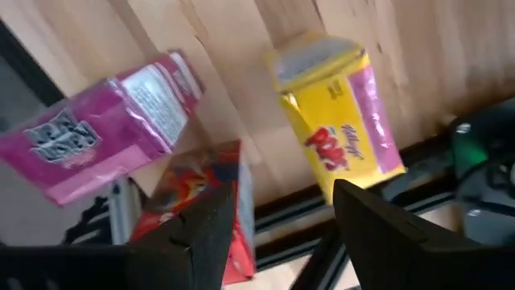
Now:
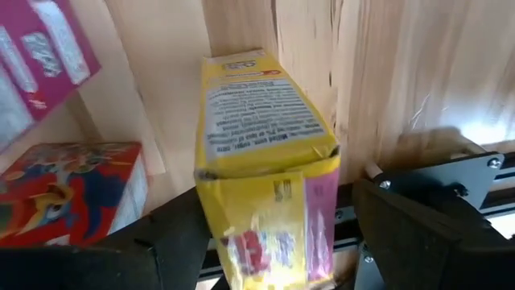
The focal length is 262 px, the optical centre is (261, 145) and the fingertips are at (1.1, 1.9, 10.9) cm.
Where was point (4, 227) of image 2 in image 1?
[176, 200]
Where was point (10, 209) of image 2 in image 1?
[175, 191]
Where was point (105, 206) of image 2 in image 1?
[231, 178]
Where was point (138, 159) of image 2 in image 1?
[241, 149]
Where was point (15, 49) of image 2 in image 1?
[173, 80]
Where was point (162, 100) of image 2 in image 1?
[249, 101]
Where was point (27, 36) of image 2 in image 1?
[174, 73]
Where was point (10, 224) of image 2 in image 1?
[179, 198]
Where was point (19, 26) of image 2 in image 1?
[171, 68]
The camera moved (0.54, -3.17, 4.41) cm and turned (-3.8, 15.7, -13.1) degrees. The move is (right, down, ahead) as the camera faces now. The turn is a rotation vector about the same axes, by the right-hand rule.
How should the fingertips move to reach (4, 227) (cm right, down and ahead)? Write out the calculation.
In image 1: (176, 200)
Lens distortion: small
Corrected for the turn = (176, 200) rotated by (3.8, -15.7, 13.1) degrees = (78, 156)
Disparity in x = 78 - 4 = 74 px
Pixels from centre = 78 - 261 = -183 px
Depth = (focal length * move right - pixels from centre * move ahead) / disparity = (262 * 0.54 - (-183) * 4.41) / 74 = (141.48 - (-807.03)) / 74 = 948.51 / 74 = 12.8 cm
Right of the camera = (x - centre x) * depth / focal length = (4 - 261) * 12.8 / 262 = -12.6 cm
Down from the camera = (y - centre y) * depth / focal length = (227 - 145) * 12.8 / 262 = 4.0 cm
Offset = (right, down, depth) - fingertips = (-12.6, 4.0, 12.8) - (1.1, 1.9, 10.9) = (-13.7, 2.1, 1.9) cm
Would the fingertips close on that exact spot? no
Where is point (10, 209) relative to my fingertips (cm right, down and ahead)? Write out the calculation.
In image 1: (175, 191)
Lens distortion: small
Corrected for the turn = (175, 191) rotated by (3.8, -15.7, 13.1) degrees = (79, 146)
Disparity in x = 79 - 10 = 69 px
Pixels from centre = 79 - 261 = -182 px
Depth = (focal length * move right - pixels from centre * move ahead) / disparity = (262 * 0.54 - (-182) * 4.41) / 69 = (141.48 - (-802.62)) / 69 = 944.1 / 69 = 13.7 cm
Right of the camera ~ -13.3 cm
Down from the camera ~ 3.4 cm
Offset = (right, down, depth) - fingertips = (-13.3, 3.4, 13.7) - (1.1, 1.9, 10.9) = (-14.4, 1.5, 2.8) cm
Would the fingertips close on that exact spot? no
